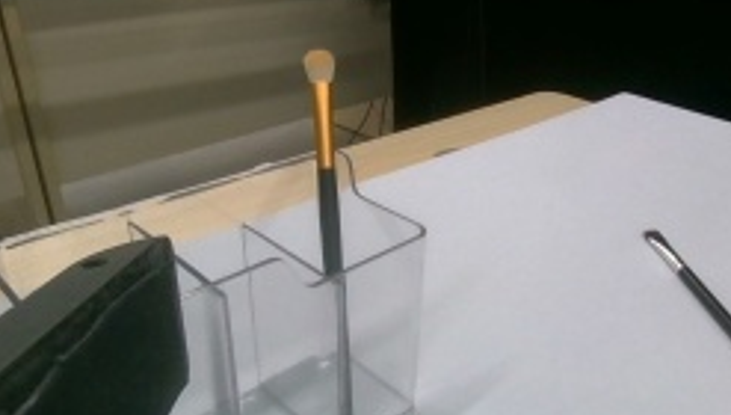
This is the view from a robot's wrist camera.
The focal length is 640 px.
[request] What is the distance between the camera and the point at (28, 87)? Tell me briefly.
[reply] 1368 mm from the camera.
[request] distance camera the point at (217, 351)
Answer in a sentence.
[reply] That's 186 mm.
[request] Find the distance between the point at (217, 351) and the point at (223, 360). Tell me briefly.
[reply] About 4 mm, straight-line.
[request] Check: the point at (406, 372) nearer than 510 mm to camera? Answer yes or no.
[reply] yes
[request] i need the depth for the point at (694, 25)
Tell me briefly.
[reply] About 1222 mm from the camera.
